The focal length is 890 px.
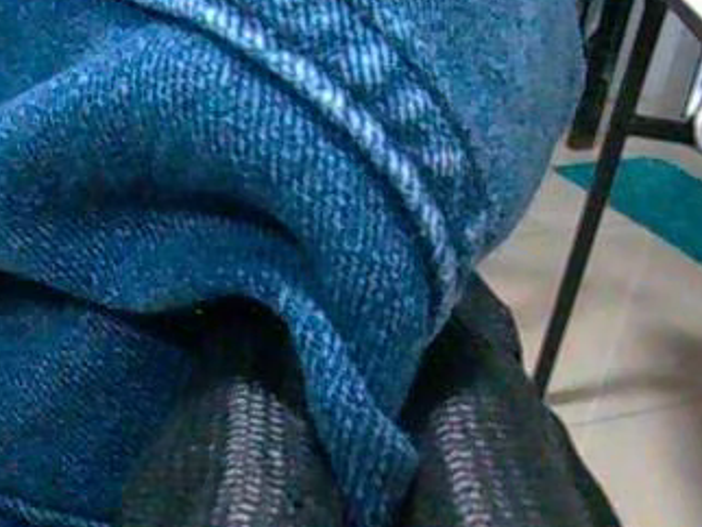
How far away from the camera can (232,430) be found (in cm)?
6.4

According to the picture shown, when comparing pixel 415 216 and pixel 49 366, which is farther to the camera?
pixel 49 366

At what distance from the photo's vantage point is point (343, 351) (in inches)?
2.68

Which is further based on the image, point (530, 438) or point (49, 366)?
point (49, 366)

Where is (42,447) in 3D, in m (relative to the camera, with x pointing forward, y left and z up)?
(0.090, 0.032, -0.019)

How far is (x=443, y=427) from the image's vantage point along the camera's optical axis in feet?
0.230

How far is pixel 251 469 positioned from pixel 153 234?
27 millimetres

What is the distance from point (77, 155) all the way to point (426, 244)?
32 millimetres

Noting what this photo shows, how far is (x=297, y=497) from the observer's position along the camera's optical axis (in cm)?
5.9

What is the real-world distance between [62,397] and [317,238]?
0.121 feet

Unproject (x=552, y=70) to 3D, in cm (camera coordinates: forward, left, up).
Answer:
(10.1, -2.3, 2.2)

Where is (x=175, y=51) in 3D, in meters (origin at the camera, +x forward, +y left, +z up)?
(0.074, 0.015, 0.018)

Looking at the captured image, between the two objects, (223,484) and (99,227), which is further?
(99,227)

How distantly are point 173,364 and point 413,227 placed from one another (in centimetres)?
3.0

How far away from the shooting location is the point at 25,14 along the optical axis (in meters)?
0.085

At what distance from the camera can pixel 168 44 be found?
74 millimetres

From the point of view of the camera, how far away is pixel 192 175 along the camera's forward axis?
7.4 centimetres

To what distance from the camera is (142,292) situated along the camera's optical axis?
0.079m

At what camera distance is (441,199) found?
72mm
